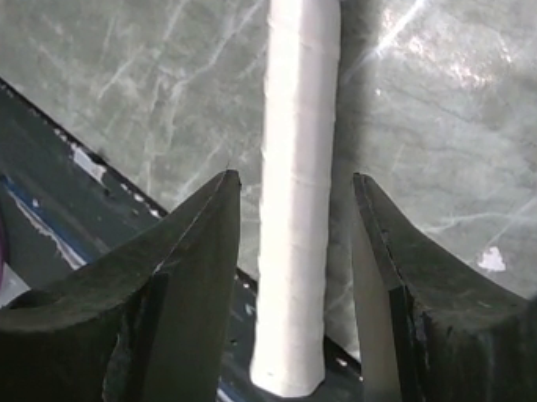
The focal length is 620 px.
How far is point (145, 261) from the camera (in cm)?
9.1
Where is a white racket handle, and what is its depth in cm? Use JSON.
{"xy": [305, 11], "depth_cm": 20.5}
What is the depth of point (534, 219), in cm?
19.5
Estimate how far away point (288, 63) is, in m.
0.210
